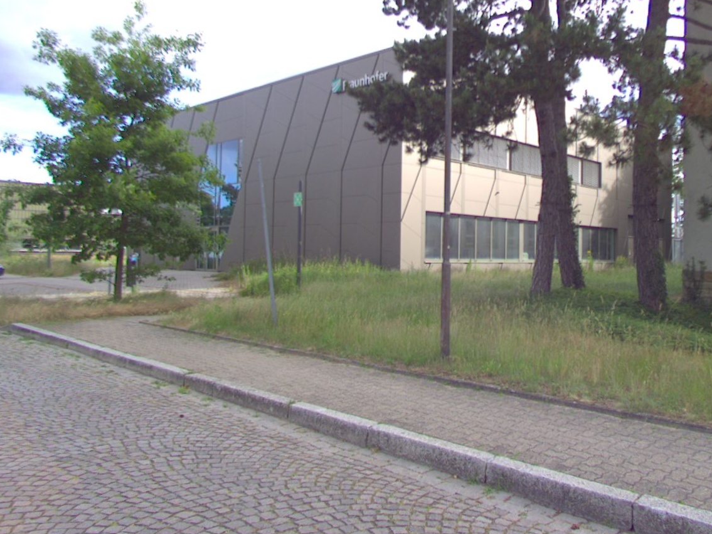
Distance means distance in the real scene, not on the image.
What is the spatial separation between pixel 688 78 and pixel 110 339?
987 centimetres

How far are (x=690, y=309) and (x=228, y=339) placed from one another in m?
12.4

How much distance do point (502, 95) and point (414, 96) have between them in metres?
1.75

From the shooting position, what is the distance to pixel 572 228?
670 inches

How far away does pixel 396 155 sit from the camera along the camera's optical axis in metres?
26.4

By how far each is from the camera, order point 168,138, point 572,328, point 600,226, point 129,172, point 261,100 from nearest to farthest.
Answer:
point 572,328 < point 168,138 < point 129,172 < point 261,100 < point 600,226

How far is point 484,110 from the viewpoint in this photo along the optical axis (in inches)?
422

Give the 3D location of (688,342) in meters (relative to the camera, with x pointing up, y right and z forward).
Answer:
(-1.05, 4.65, 8.31)

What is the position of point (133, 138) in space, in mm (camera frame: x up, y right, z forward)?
(3083, -5392, 16117)

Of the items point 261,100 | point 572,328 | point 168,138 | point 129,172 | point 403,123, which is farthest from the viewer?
point 261,100

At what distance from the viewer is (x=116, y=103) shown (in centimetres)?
1633

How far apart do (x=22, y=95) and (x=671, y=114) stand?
1511cm

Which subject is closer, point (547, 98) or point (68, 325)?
point (547, 98)

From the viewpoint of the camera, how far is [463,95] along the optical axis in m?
11.3

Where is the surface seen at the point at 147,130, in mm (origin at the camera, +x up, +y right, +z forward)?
(3304, -5109, 16194)

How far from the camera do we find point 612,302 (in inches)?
578

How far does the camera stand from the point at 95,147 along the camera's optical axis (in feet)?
47.8

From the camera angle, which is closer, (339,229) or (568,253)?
(568,253)

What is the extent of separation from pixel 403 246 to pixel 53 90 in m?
14.1

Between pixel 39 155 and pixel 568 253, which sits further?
pixel 568 253

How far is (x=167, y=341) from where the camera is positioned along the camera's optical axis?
417 inches

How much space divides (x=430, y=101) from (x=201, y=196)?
23.9 ft

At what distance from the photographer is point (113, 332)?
467 inches
